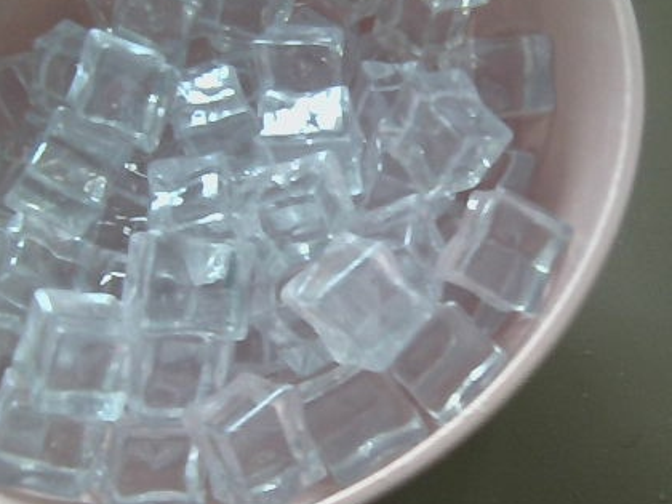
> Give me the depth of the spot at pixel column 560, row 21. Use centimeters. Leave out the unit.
19.0
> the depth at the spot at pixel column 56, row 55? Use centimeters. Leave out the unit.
21.9
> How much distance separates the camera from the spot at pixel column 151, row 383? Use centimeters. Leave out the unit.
17.7
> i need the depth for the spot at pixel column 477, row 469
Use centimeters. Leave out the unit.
21.4
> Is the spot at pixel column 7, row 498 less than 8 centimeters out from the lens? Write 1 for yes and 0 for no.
0
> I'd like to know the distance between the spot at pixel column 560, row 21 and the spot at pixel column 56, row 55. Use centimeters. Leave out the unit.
13.9
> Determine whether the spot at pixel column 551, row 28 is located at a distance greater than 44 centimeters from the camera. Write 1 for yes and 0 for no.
0
